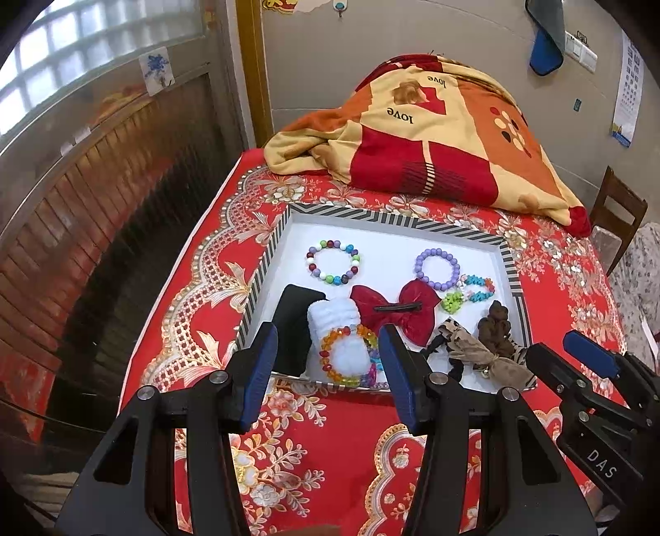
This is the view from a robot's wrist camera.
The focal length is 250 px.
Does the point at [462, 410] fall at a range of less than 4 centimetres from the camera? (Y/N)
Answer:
N
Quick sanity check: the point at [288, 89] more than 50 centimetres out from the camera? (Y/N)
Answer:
Y
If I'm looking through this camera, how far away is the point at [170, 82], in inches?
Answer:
Roughly 11.9 inches from the viewpoint.
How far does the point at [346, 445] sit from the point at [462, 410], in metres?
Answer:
That's roughly 0.190 metres.
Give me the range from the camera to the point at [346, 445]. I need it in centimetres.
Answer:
Estimated at 20.1 centimetres.
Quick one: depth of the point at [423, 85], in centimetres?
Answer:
Around 47.4 centimetres.
